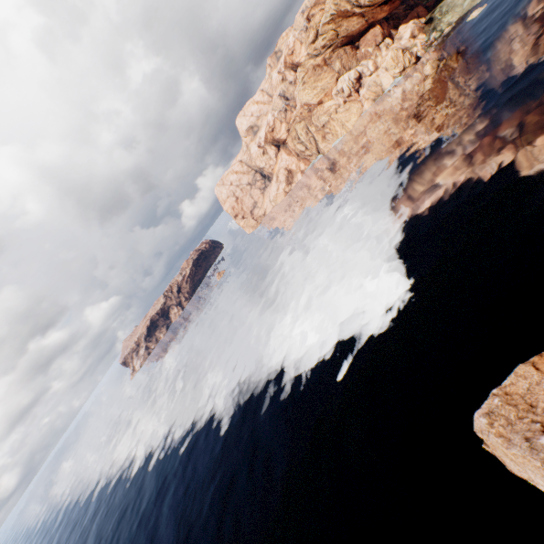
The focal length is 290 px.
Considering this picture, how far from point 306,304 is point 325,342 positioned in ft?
41.6

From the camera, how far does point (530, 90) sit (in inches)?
1582

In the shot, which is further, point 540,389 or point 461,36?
point 461,36

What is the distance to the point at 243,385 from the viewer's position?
57908mm

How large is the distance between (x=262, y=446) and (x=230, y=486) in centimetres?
757

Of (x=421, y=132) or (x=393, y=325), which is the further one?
(x=421, y=132)

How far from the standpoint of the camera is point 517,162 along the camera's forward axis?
34.6 m

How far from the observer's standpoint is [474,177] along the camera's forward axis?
129ft

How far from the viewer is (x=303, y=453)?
35.4 metres

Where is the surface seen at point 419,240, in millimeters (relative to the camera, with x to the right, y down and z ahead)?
(20714, -4392, 40765)

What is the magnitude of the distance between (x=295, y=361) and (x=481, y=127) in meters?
46.7

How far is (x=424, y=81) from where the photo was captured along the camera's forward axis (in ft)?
248

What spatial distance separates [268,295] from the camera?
75865mm

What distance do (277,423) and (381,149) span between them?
65711 millimetres

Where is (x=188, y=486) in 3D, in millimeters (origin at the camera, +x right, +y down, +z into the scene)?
(-14462, 37576, 52281)

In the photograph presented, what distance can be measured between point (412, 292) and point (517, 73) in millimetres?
40452

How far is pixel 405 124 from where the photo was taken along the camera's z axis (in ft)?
226

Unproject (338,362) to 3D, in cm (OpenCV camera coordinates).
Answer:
(907, 1215, 3965)

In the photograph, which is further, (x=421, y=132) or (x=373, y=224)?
(x=421, y=132)

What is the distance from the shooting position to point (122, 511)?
2761 inches

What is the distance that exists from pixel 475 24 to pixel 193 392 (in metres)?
117

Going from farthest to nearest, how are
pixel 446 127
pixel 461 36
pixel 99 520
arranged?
pixel 99 520 > pixel 461 36 > pixel 446 127

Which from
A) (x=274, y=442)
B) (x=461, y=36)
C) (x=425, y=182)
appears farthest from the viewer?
(x=461, y=36)
